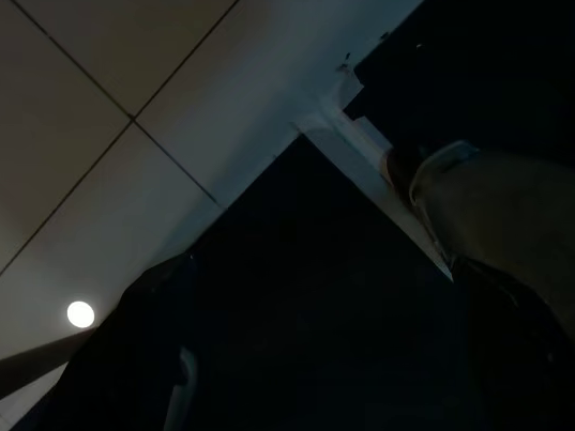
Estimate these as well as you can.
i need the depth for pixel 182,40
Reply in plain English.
The distance from the camera to pixel 182,40 is 0.583m.
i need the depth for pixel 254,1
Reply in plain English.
The distance from the camera to pixel 254,1 is 0.565m.
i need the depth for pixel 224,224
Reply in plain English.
The distance from the camera to pixel 224,224 is 0.600m.
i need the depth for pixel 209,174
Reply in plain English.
The distance from the camera to pixel 209,174 is 0.600m.
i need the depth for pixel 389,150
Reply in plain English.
The distance from the camera to pixel 389,150 is 0.546m.
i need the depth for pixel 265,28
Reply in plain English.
The distance from the camera to pixel 265,28 is 0.566m.
